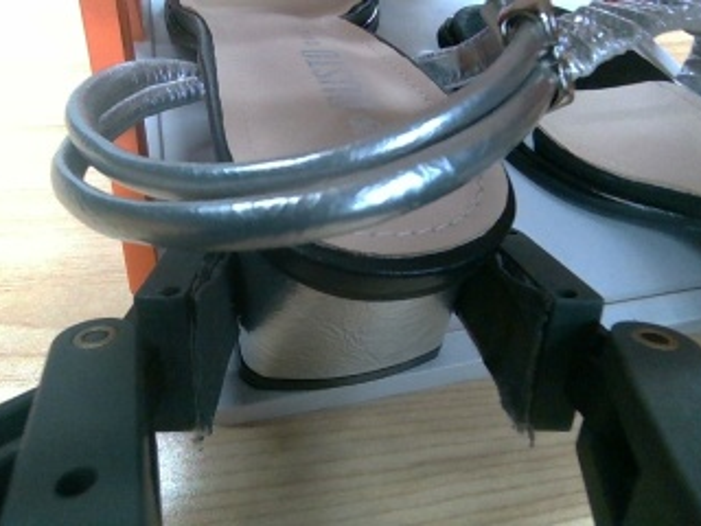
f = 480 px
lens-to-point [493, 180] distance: 9.3cm
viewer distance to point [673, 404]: 5.9cm
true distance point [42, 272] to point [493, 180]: 11.8cm
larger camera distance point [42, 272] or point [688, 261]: Point [688, 261]
